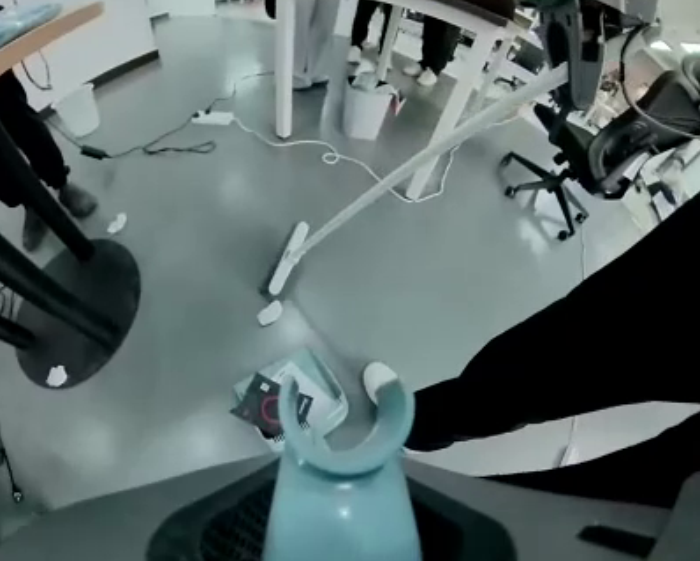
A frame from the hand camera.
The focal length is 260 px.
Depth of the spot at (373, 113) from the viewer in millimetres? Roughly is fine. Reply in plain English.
Somewhere near 1331 mm.

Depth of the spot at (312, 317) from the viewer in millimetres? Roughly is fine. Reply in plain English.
Somewhere near 837 mm.

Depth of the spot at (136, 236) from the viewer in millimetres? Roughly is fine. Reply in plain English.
Somewhere near 883 mm.

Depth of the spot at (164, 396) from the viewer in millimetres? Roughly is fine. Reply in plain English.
Somewhere near 615 mm.

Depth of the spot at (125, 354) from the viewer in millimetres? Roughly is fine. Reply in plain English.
Somewhere near 648 mm.

